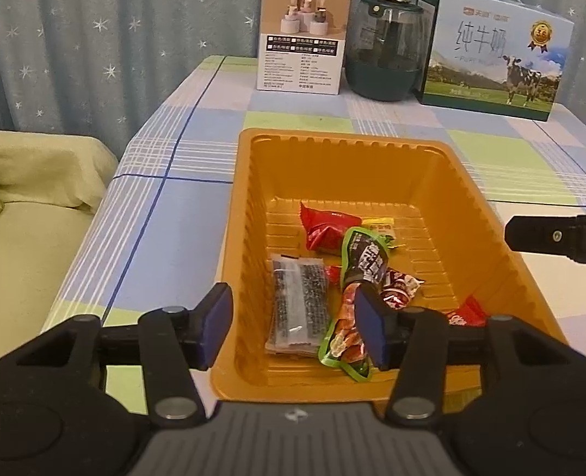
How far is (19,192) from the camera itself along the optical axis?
0.860 m

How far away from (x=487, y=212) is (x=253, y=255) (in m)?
0.196

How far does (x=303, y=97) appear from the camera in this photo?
2.011ft

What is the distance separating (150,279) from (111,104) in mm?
733

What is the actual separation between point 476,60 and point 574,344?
0.495 m

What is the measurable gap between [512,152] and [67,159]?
87.9cm

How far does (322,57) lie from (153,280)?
0.447 m

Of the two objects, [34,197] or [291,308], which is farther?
[34,197]

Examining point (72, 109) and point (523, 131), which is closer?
point (523, 131)

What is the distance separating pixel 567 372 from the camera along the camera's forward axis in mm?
64

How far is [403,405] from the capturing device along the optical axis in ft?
0.210

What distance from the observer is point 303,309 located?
0.923ft

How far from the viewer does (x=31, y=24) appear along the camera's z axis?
74.2cm

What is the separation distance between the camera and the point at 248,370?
0.744ft

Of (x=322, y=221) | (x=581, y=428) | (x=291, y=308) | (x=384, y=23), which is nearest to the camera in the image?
(x=581, y=428)

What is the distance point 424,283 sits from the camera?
33.8cm

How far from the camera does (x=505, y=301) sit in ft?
0.880

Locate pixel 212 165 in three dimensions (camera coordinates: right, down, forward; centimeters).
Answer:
(-9.1, -8.1, 44.9)

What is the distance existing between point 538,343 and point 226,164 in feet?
1.344

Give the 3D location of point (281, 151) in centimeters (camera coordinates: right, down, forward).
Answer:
(-1.2, -8.3, 38.5)

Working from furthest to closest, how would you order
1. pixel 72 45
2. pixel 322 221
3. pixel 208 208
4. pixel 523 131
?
1. pixel 72 45
2. pixel 523 131
3. pixel 208 208
4. pixel 322 221

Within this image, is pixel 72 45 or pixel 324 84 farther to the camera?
pixel 72 45

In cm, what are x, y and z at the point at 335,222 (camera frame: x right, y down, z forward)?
(3.6, -1.3, 33.9)
